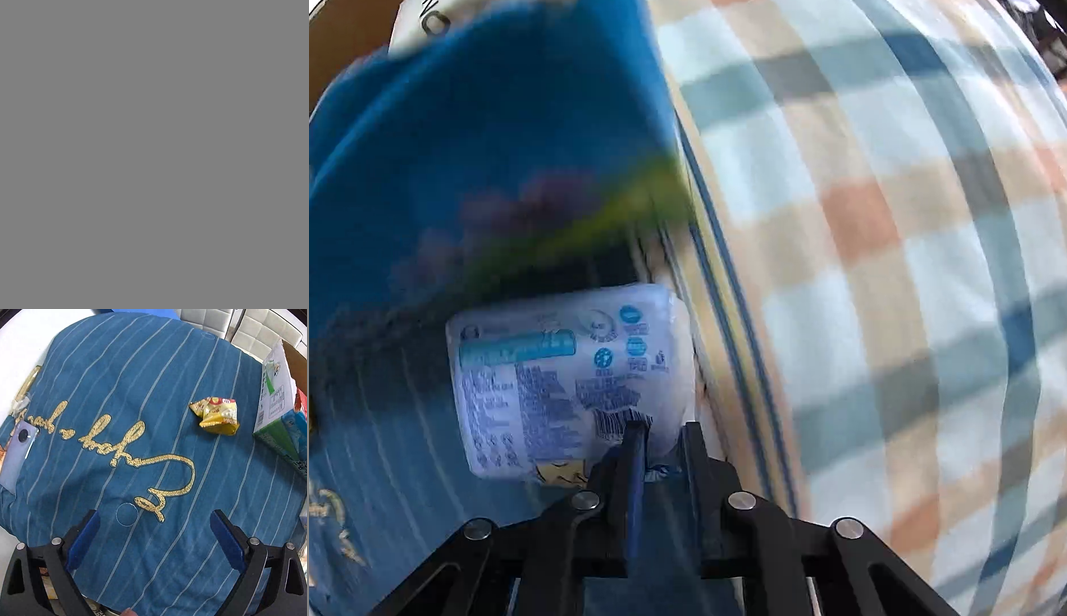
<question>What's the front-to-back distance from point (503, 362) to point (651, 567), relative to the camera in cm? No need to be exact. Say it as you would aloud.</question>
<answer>Two centimetres</answer>
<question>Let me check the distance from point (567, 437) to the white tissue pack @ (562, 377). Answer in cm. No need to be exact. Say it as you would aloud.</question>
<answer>Two centimetres</answer>
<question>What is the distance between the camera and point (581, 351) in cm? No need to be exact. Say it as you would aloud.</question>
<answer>Ten centimetres</answer>
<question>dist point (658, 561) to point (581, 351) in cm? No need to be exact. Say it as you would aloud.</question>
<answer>Ten centimetres</answer>
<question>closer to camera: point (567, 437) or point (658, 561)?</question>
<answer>Point (567, 437)</answer>
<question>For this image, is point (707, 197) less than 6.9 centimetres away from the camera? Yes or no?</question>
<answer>No</answer>
